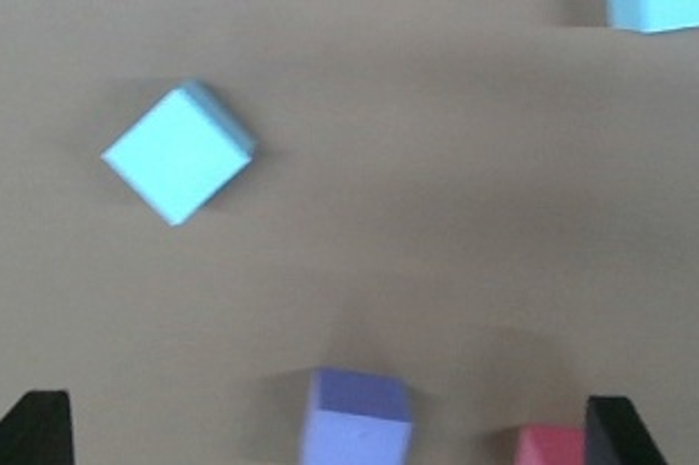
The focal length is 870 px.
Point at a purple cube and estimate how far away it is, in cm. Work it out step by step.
Location: (356, 432)
Edge pixels: (304, 430), (409, 444)
Apparent size = √((409 − 304)² + (444 − 430)²) = 106 px
True size ≈ 6.8 cm
Depth = focal length × true size ÷ apparent size = 870 × 6.8 ÷ 106 = 55.8 cm
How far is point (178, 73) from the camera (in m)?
0.567
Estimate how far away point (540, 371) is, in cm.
62.1
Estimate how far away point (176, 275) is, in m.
0.589
